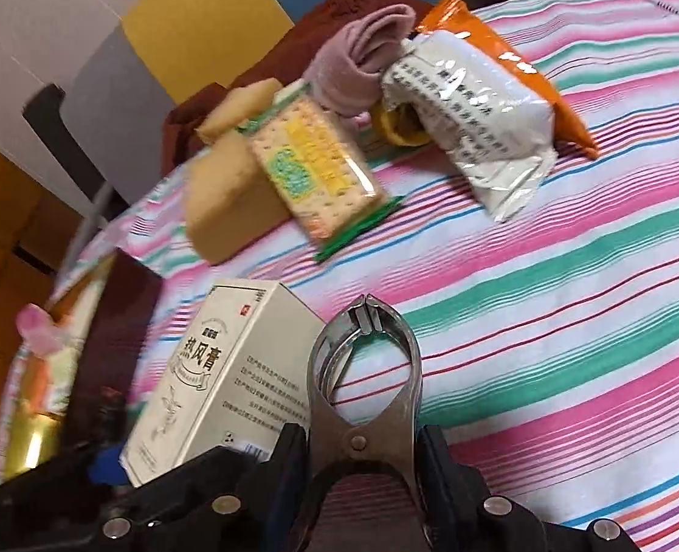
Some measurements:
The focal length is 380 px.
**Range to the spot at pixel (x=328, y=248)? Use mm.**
214 mm

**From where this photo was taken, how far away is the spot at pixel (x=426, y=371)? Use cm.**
14.5 cm

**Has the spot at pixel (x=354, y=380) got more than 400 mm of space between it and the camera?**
nope

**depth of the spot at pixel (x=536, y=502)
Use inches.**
3.8 in

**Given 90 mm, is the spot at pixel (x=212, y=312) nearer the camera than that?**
nope

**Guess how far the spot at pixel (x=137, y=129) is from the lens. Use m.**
0.926 m

